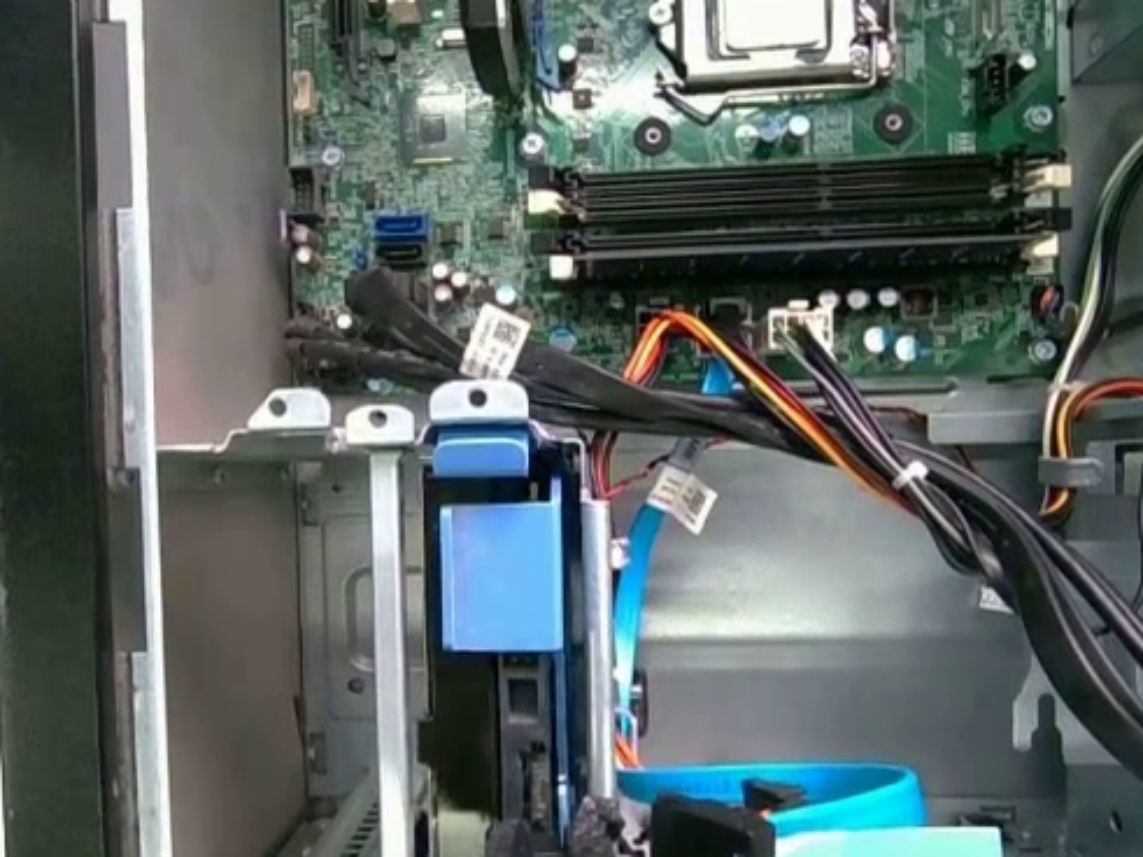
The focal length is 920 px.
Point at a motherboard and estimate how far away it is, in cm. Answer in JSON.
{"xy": [590, 131], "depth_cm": 29.7}
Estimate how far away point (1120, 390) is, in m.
0.257
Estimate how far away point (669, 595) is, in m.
0.316
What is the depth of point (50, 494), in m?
0.153
